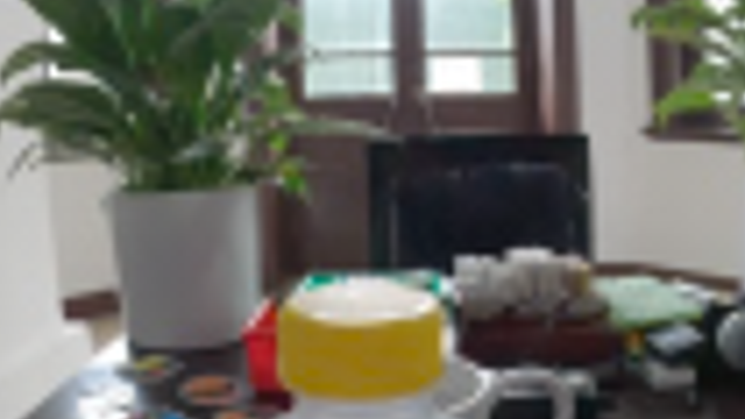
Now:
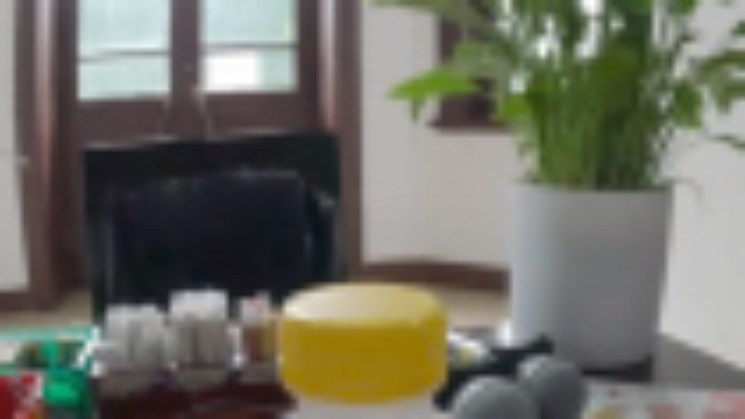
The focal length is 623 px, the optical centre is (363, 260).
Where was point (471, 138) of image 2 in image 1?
[689, 145]
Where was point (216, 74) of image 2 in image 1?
[439, 76]
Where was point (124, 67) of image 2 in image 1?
[349, 67]
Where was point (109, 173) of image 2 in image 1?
[392, 163]
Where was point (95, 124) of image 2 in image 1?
[322, 121]
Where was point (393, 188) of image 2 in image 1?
[608, 192]
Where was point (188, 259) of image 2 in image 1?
[466, 237]
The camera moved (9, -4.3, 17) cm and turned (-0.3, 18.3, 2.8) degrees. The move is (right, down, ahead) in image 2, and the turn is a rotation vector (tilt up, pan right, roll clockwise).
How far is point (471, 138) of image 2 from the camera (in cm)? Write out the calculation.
In image 1: (689, 145)
Lens distortion: too large to triangulate
Estimated depth ≈ 345.5 cm
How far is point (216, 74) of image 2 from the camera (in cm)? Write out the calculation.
In image 1: (439, 76)
Lens distortion: too large to triangulate
Estimated depth ≈ 350.3 cm
